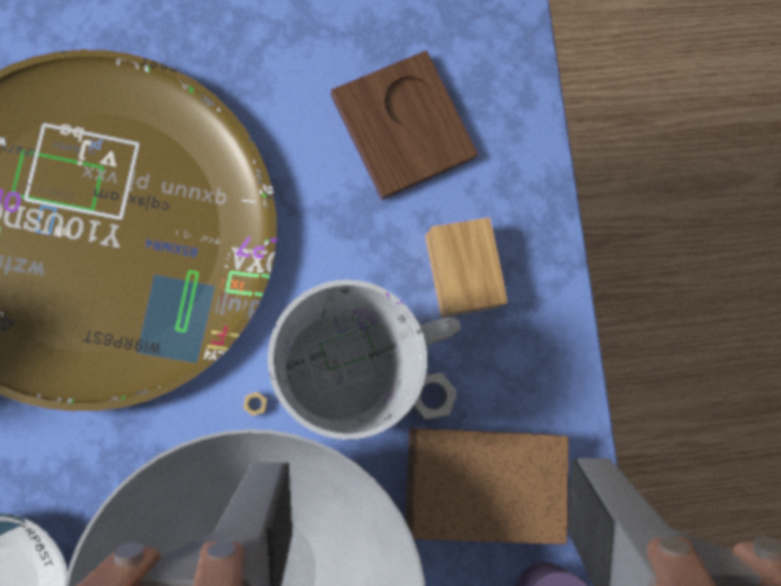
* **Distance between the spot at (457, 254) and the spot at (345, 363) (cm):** 9.5
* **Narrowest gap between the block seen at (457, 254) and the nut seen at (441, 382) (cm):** 3.6
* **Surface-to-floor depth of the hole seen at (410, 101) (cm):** 0.4
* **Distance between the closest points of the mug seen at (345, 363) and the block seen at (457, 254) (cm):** 1.5
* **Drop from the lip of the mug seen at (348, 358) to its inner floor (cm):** 9.0
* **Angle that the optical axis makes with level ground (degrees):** 78
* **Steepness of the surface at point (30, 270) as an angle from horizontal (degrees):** 0
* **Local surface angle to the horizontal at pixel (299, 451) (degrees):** 66
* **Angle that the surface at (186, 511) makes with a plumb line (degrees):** 37
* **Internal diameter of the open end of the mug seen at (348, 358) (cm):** 7.2
